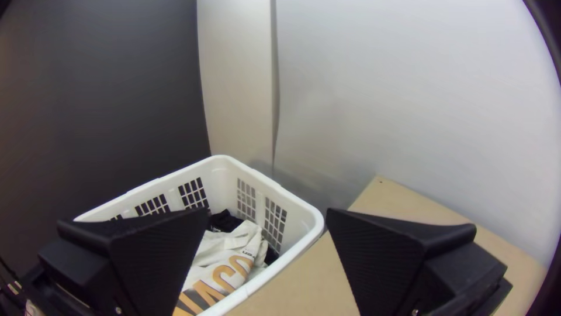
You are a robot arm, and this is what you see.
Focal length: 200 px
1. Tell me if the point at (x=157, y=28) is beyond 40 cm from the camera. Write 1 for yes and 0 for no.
1
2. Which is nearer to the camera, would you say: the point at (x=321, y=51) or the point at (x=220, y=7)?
Out of the point at (x=321, y=51) and the point at (x=220, y=7), closest to the camera is the point at (x=321, y=51).
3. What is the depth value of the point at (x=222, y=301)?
The camera sees the point at (x=222, y=301) at a depth of 23.9 cm.
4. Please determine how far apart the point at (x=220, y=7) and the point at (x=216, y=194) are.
The Euclidean distance from the point at (x=220, y=7) to the point at (x=216, y=194) measures 78.5 cm.
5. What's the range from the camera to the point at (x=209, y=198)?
The point at (x=209, y=198) has a depth from the camera of 63.2 cm.
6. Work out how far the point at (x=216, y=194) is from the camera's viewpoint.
The image puts the point at (x=216, y=194) at a depth of 63.9 cm.
